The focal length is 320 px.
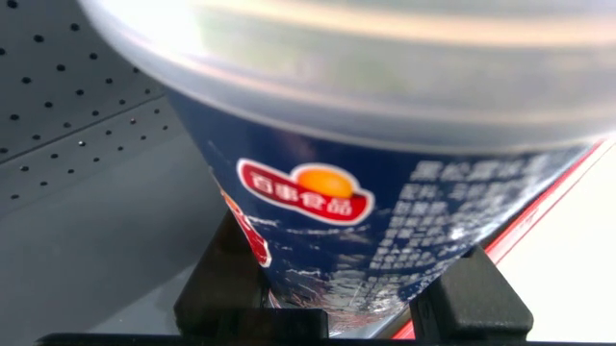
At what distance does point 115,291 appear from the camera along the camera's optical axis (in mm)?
254

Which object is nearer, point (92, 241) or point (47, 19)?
point (47, 19)

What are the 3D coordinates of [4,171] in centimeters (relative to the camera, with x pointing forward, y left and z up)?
(26.9, 26.3, 0.4)

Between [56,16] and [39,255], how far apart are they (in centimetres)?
19.6

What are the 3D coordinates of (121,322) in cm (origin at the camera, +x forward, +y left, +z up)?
(24.1, 14.4, -11.3)

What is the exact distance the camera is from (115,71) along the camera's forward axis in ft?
0.887

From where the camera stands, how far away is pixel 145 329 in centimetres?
23.7

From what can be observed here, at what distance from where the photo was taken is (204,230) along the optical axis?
0.287 meters

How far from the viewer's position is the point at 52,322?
23.9 cm

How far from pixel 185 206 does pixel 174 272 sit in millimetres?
65

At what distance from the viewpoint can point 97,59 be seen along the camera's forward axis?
10.04 inches

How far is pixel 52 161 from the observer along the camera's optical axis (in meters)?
0.289

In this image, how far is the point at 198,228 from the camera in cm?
28.9

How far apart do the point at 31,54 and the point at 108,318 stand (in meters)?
0.206

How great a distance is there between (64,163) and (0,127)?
0.058 metres

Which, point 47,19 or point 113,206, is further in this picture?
point 113,206

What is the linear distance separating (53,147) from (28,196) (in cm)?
5.5

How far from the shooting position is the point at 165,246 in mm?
277

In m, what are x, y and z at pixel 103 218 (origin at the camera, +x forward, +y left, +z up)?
(0.291, 0.191, -0.039)

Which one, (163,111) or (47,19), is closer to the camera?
(47,19)

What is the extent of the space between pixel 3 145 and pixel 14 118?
0.087 ft
